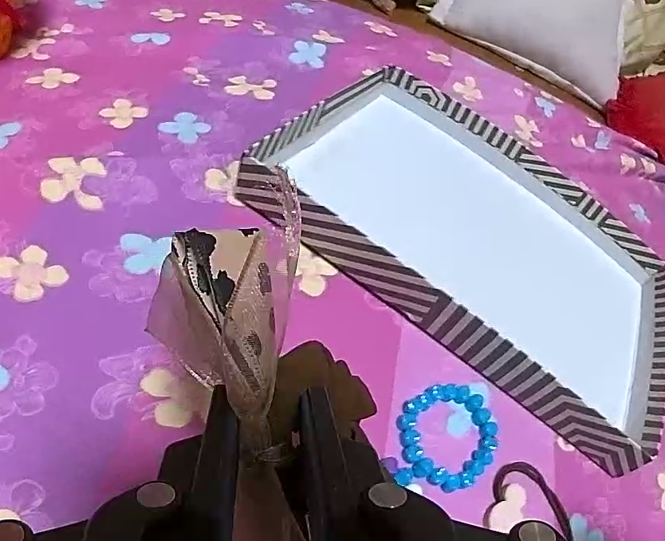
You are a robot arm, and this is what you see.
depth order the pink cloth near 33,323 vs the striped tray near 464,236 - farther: striped tray
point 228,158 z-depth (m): 0.342
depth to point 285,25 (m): 0.531
